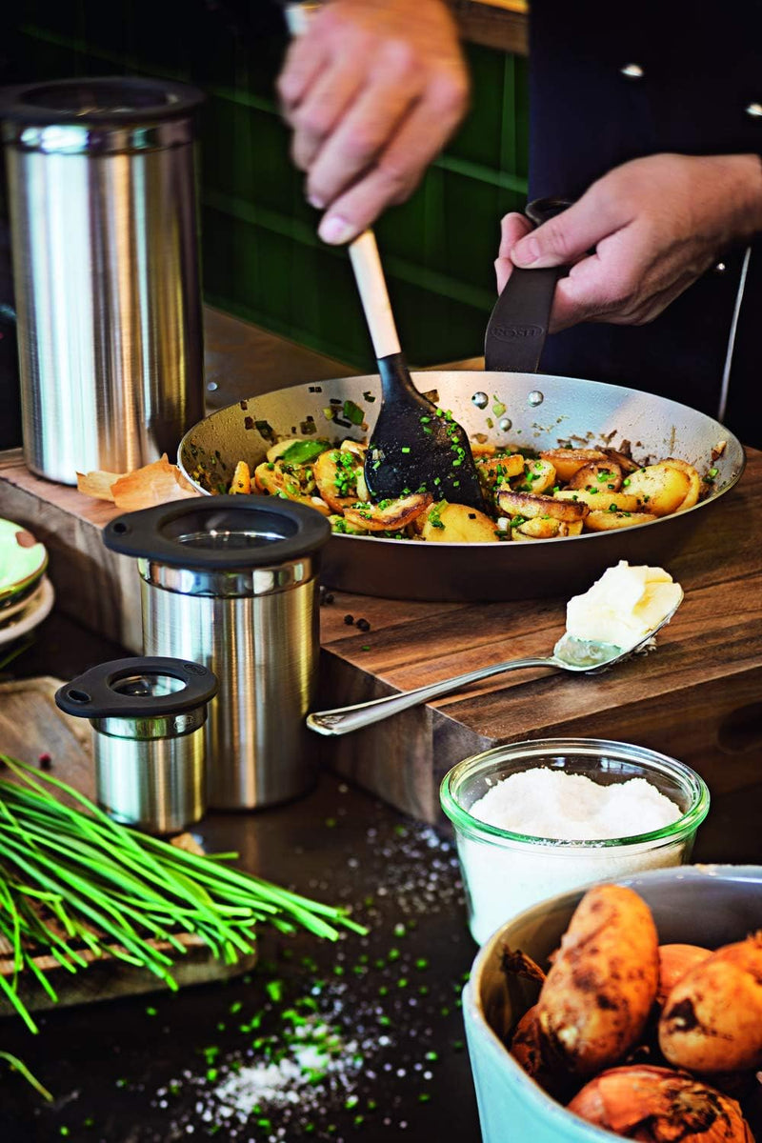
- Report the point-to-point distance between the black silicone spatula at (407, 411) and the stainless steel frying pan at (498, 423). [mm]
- Close to 157 mm.
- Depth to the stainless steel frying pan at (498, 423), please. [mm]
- Maybe 1256 mm.
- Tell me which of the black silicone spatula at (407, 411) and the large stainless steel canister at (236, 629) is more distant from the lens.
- The black silicone spatula, by depth.
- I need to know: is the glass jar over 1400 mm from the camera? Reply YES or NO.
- NO
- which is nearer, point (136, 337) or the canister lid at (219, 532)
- The canister lid at (219, 532) is nearer the lens.
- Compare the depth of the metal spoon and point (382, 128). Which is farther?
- The metal spoon is farther.
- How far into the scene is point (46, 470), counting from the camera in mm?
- Close to 1279 mm.
